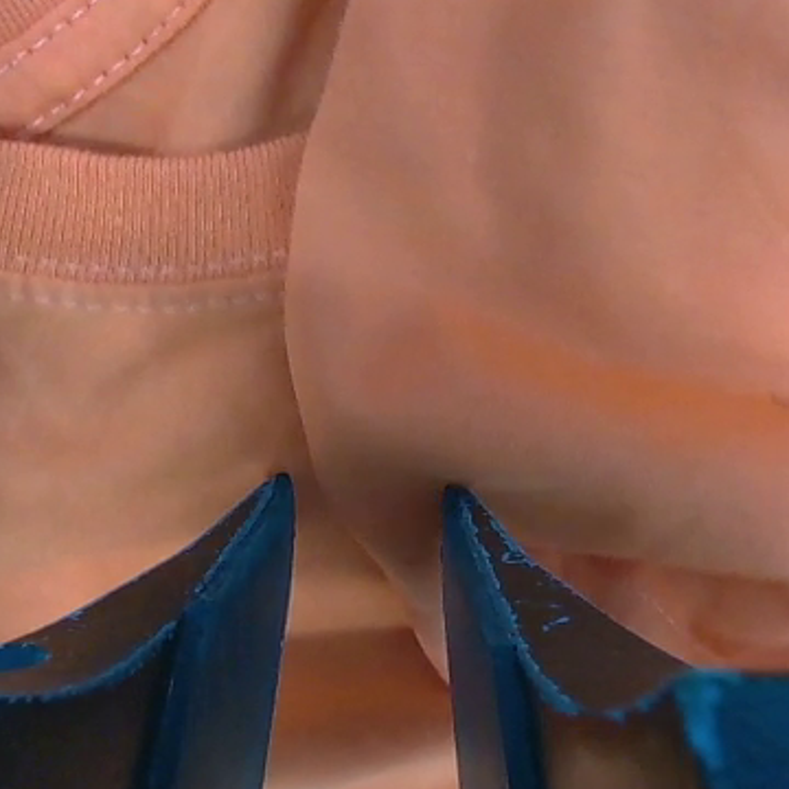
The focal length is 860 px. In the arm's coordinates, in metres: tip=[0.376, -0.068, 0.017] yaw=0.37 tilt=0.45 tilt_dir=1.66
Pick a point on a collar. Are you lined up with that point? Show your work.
Collar: pixel (31, 200)
Going straight down, the gripper lands at: (366, 504)
Gap right in the picture ≈ -0.047 m
Gap up in the picture ≈ 0.054 m
Picture right, in the arm's axes = (cos(yaw), sin(yaw)) = (cos(0.37), sin(0.37)) = (0.932, 0.362)
Picture up, in the arm's axes = (-sin(yaw), cos(yaw)) = (-0.362, 0.932)
Move = gap right × picture right + gap up × picture up = -0.047 × (0.932, 0.362) + 0.054 × (-0.362, 0.932) = (-0.063, 0.033) m
Goal = tip + move = (0.376, -0.068) + (-0.063, 0.033) = (0.313, -0.035) m
Length of the move = √((-0.063)² + 0.033²) = 0.071 m
Lined up (within 0.02 m)? 0.071 ≥ 0.02, so no
